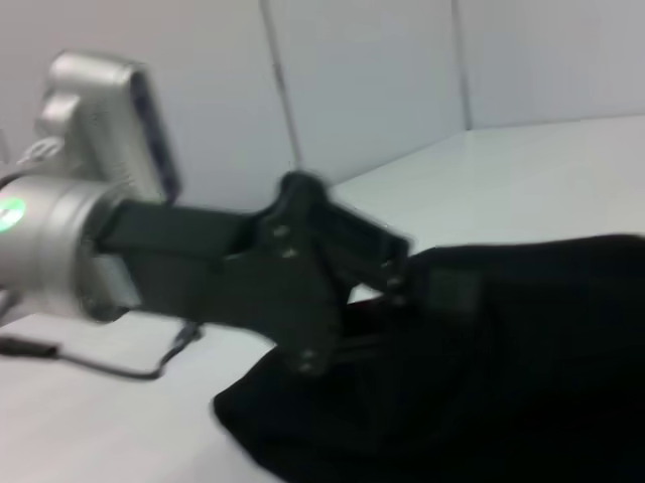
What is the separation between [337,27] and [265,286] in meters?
0.83

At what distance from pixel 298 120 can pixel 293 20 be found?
151 millimetres

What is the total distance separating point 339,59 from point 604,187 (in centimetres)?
50.0

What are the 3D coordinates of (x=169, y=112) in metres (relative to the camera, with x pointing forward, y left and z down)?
(0.864, 0.224, -0.185)

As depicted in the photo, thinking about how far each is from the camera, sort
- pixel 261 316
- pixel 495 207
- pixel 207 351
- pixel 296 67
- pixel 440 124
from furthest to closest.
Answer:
pixel 440 124 → pixel 296 67 → pixel 495 207 → pixel 207 351 → pixel 261 316

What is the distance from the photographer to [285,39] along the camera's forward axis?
0.95m

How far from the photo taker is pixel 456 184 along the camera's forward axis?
84.8cm

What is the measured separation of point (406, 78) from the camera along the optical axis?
1103 mm

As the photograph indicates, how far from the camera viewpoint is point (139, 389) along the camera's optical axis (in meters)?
0.47

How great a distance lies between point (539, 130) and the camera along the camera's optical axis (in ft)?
3.51

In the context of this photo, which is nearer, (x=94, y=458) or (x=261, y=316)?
(x=261, y=316)

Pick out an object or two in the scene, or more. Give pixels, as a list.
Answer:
- shirt (525, 383)

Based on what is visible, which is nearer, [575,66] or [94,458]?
[94,458]

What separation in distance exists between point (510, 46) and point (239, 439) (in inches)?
37.17

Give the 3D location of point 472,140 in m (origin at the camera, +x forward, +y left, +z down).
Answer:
(1.144, -0.268, -0.192)

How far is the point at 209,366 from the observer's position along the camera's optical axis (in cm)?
47.2

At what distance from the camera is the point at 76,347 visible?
0.58 metres

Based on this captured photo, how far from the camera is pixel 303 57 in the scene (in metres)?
0.97
